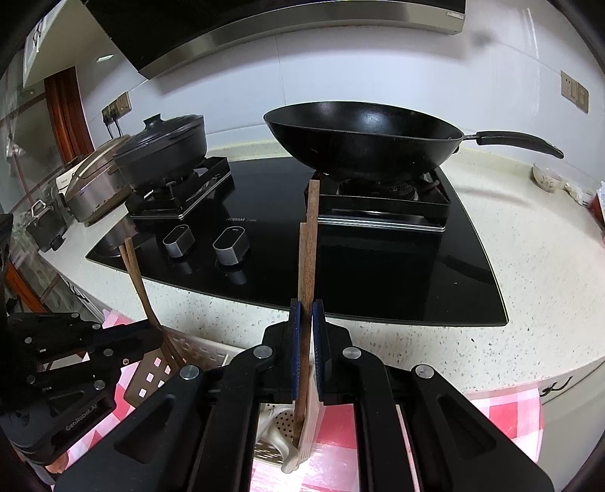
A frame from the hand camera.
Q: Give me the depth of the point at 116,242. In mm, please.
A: 407 mm.
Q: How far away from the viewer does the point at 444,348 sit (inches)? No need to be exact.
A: 7 in.
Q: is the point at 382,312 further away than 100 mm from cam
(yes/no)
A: Yes.
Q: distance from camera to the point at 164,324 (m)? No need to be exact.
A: 0.24 m.
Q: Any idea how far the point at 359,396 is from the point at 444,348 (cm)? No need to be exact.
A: 18 cm.
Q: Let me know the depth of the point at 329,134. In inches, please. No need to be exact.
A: 8 in.
